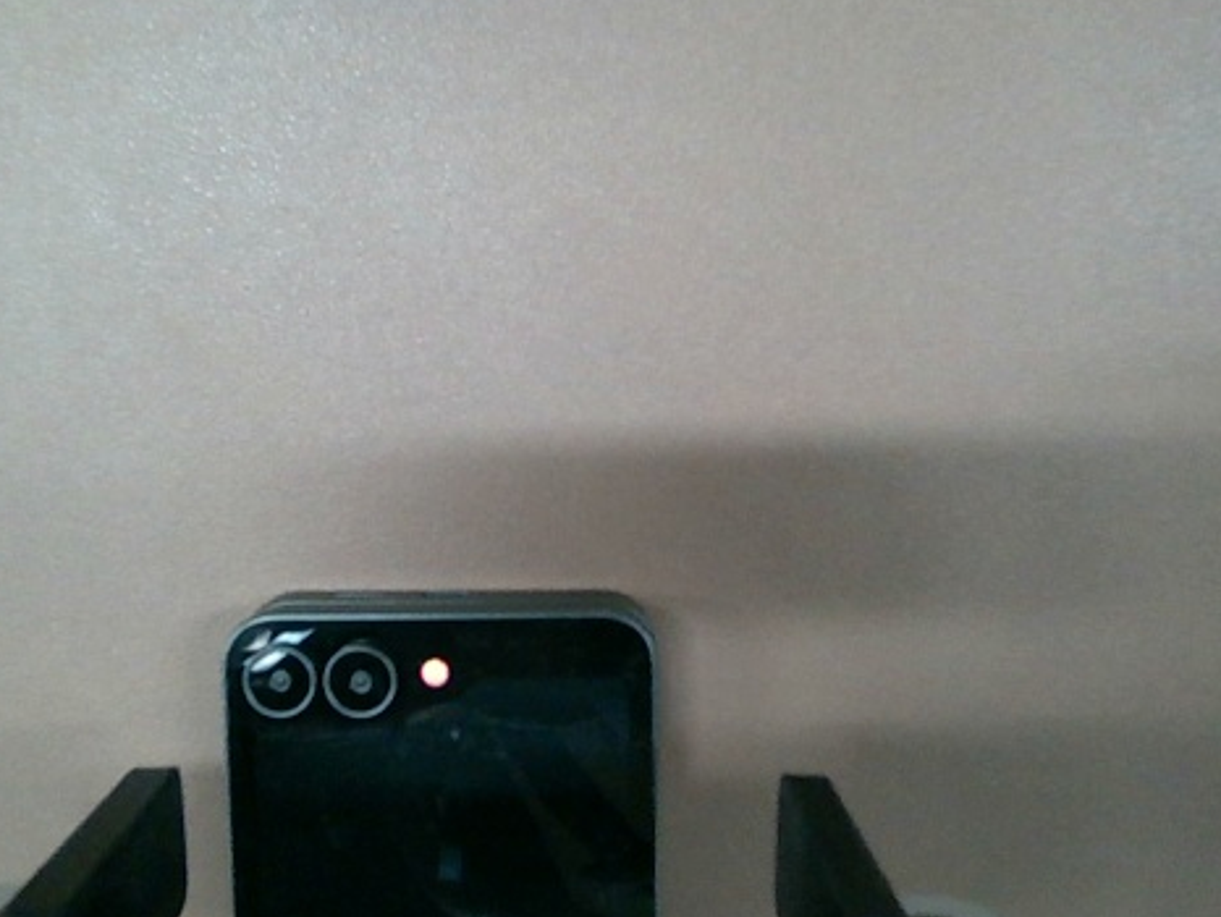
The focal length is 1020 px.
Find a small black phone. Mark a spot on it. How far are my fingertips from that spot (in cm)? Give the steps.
Where the fingertips would meet: at (490, 800), depth ≈ 16.4 cm
Small black phone: at (444, 808), depth ≈ 16.4 cm
Ahead = object depth − fingertip depth = 16.4 − 16.4 = 0.0 cm
Right of the fingertips ≈ -0.8 cm
Down from the fingertips ≈ 0.2 cm
Straight-line distance = √(ahead² + right² + down²) = √(0.0² + (-0.8)² + 0.2²) = 0.8 cm
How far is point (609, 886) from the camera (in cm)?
16.7
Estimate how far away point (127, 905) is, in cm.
12.9
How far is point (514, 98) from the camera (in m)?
0.171
